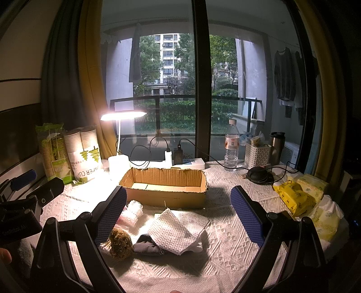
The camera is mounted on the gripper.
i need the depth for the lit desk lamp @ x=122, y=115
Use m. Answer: about 0.415 m
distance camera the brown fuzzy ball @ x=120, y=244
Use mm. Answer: about 208 mm
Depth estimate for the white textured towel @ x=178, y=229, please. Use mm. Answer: about 256 mm
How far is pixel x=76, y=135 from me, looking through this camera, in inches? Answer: about 16.8 in
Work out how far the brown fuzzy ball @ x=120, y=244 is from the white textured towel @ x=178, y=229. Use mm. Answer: about 125 mm
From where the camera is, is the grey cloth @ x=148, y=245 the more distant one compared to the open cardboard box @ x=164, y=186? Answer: no
